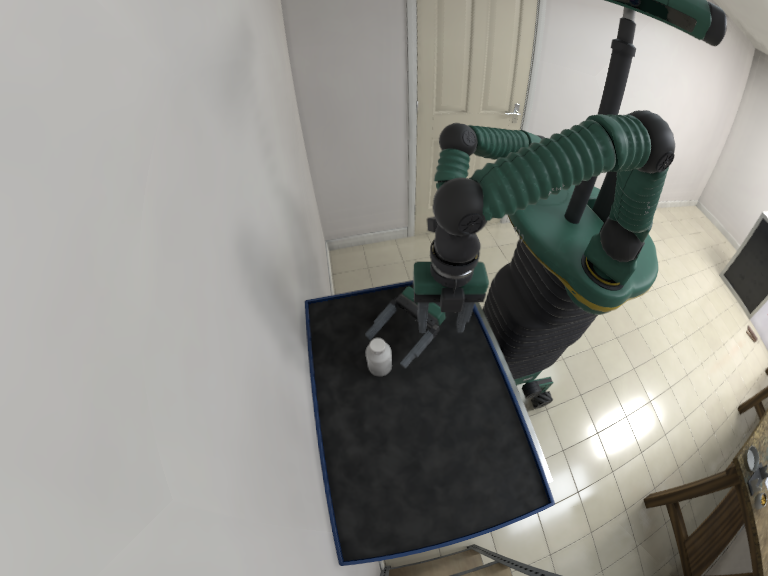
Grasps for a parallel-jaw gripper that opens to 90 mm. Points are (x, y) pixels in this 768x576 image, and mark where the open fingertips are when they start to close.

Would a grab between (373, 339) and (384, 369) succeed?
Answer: Yes

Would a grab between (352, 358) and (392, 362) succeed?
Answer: No

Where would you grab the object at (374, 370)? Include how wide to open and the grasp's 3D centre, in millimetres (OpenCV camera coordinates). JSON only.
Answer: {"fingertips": [[358, 355], [397, 351]], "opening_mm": 86, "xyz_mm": [-13, 143, 676]}

